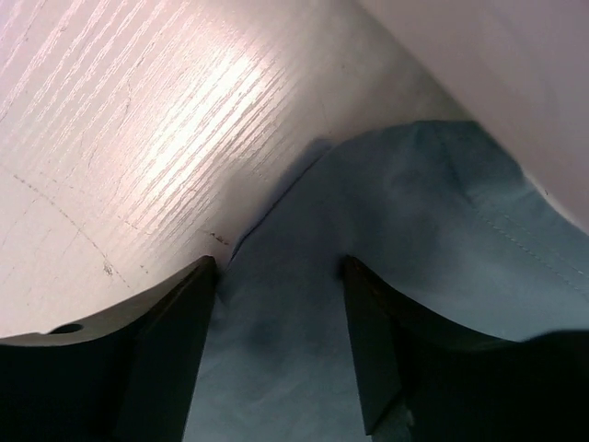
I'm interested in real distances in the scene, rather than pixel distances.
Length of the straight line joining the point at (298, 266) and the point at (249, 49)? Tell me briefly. 84 millimetres or so.
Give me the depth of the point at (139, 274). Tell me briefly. Estimated at 151 millimetres.
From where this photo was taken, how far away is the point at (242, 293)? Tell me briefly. Depth: 152 millimetres.
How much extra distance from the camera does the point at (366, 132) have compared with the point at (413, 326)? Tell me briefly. I'd say 56 millimetres.
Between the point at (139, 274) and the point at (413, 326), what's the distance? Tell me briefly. Roughly 116 millimetres.
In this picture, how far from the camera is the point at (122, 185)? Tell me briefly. Depth: 140 millimetres.
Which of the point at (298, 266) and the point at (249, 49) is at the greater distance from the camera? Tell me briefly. The point at (298, 266), I'd say.
